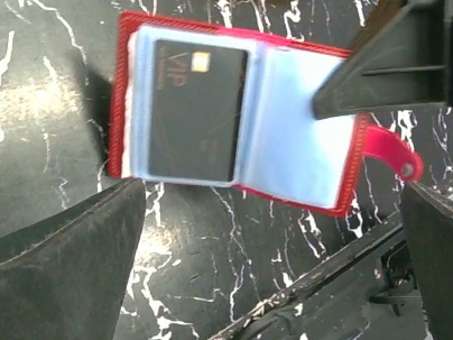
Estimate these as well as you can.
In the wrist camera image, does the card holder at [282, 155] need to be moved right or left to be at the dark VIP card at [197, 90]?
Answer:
left
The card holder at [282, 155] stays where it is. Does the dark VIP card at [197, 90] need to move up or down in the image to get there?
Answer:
down
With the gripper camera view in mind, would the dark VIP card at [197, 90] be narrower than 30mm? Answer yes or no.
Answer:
no
